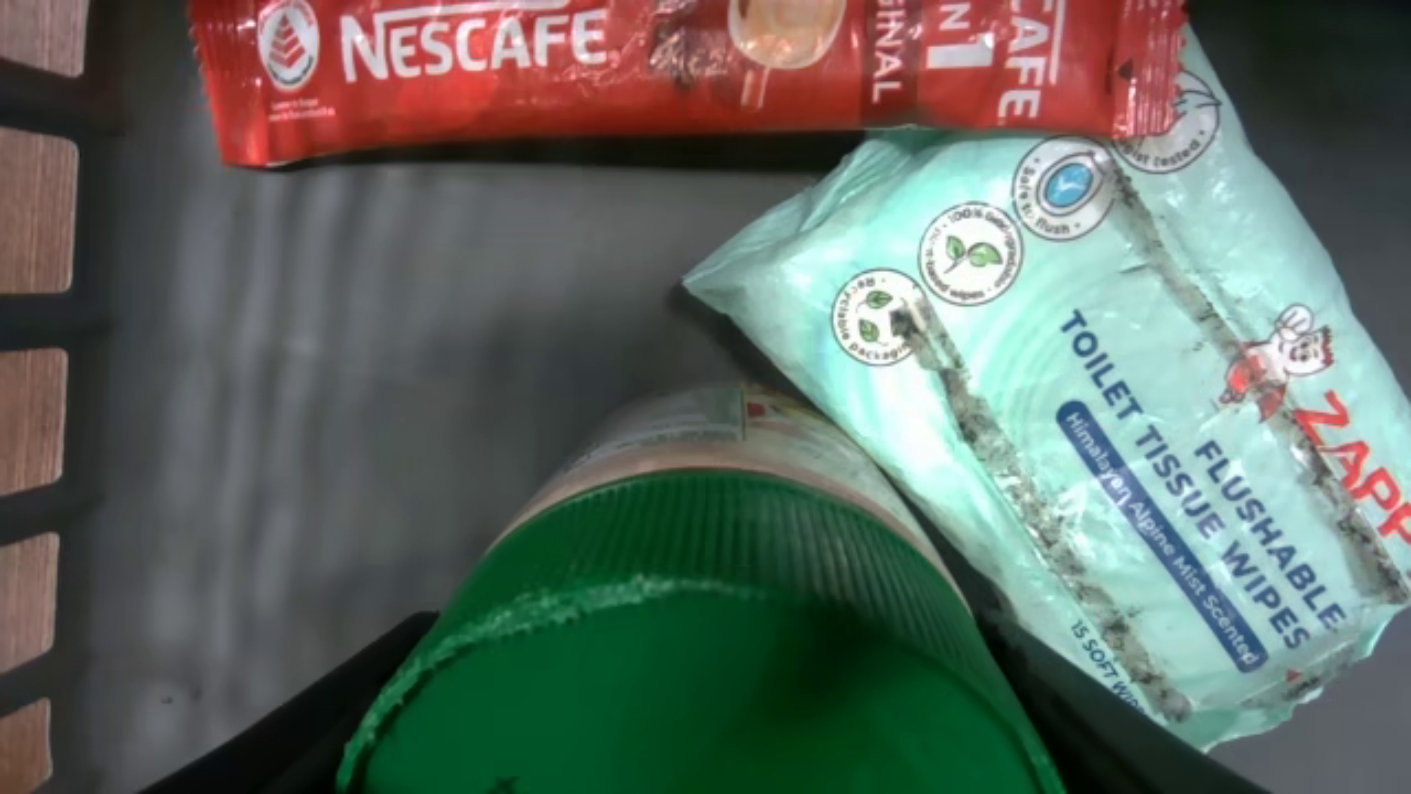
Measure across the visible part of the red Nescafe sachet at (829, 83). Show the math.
Actual size ≈ 15.3 cm
Edges: (206, 83), (1173, 83)
Size in pixels = 1173 - 206 = 967 px
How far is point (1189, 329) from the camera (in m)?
0.10
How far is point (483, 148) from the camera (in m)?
0.13
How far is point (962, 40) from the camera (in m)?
0.09
